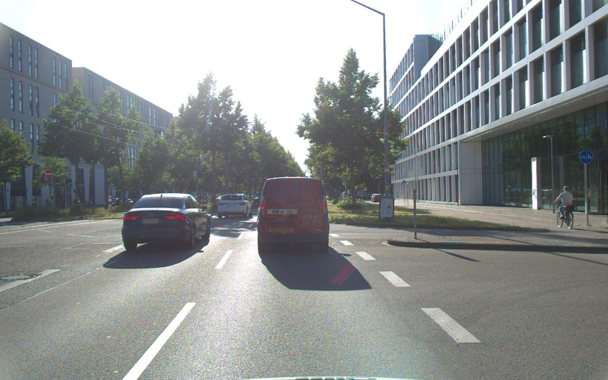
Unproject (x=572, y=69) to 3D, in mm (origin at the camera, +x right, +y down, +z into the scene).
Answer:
(15686, -6660, 30447)

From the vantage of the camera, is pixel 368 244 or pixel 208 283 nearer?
pixel 208 283

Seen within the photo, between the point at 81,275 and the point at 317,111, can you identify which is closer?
the point at 81,275

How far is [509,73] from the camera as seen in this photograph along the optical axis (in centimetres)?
3952

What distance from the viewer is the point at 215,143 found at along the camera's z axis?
130 feet

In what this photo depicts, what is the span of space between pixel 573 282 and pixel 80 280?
823 cm

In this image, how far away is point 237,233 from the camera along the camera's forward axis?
720 inches

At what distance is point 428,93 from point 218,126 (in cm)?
3696

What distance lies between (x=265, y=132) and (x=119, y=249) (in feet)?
188

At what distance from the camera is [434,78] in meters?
65.6

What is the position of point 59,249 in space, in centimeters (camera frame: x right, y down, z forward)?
(-668, 160, 1367)

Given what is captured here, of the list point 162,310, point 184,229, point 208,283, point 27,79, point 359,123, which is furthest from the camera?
point 27,79

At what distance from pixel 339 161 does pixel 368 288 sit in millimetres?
33708

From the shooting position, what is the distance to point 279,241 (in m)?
11.6

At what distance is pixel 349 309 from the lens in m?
6.59

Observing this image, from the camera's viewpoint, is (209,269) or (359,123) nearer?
(209,269)

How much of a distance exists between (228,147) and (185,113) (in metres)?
4.05

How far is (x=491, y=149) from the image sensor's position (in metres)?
54.2

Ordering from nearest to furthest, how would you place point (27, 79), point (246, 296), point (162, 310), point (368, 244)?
point (162, 310)
point (246, 296)
point (368, 244)
point (27, 79)

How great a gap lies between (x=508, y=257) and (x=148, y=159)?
5345cm

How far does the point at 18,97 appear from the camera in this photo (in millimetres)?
75838

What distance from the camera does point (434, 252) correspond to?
39.6 ft

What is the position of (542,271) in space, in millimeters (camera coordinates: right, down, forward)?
(4235, 1457, 9284)
